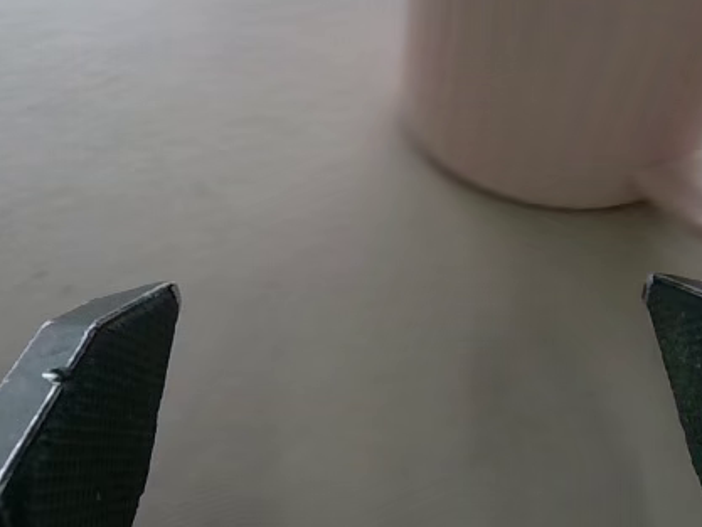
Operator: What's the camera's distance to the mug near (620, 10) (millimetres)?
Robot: 119 millimetres.
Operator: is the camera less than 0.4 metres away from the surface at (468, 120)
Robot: Yep.
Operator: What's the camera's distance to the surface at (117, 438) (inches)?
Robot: 3.0 inches.
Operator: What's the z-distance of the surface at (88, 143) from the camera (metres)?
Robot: 0.165 metres.
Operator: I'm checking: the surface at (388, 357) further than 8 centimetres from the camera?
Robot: Yep.
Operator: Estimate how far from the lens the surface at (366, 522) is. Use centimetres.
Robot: 10.3 centimetres.
